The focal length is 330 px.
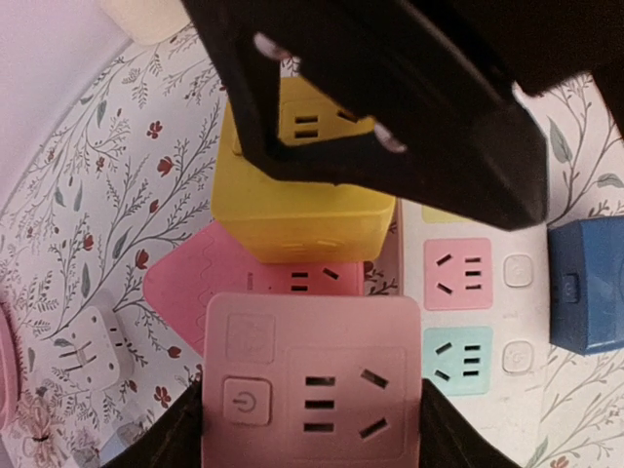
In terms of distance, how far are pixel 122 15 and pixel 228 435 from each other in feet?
1.077

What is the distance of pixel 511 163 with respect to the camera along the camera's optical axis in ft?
0.128

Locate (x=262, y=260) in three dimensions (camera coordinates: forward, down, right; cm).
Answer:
(14.7, 1.4, -2.1)

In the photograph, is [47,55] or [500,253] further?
[47,55]

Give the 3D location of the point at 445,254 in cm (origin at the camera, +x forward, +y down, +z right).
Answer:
(14.8, 1.2, 6.4)

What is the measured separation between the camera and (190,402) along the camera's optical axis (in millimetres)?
79

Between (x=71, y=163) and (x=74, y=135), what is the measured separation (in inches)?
1.38

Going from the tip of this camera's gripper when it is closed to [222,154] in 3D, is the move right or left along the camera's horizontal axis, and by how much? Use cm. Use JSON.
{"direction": "left", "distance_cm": 2.9}

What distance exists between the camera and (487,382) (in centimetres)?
13.1

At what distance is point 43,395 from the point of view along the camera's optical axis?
9.81 inches

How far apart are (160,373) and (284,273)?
14.6cm

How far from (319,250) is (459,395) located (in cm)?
9.8

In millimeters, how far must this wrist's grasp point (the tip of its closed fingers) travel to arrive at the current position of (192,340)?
79

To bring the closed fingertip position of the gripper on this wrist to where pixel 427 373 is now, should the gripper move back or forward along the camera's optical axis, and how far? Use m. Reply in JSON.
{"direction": "forward", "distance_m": 0.046}

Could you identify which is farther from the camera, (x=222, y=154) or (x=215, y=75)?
(x=215, y=75)

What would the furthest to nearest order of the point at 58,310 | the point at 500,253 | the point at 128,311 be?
1. the point at 58,310
2. the point at 128,311
3. the point at 500,253

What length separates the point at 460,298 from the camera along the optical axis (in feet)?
0.467

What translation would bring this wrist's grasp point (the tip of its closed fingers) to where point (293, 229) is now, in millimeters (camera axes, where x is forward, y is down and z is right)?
(15, -52, -5)

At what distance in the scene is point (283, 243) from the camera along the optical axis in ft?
0.402

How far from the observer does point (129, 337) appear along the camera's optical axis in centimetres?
22.5

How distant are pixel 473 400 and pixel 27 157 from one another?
0.534 m

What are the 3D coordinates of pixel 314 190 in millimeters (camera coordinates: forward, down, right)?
(100, -12, 1)

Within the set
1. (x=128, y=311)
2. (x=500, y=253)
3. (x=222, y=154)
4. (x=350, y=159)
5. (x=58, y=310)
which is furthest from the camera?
(x=58, y=310)

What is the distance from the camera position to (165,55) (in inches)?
10.52

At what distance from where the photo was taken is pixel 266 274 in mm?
149

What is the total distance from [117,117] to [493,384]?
0.355 m

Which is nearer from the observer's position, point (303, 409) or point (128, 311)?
point (303, 409)
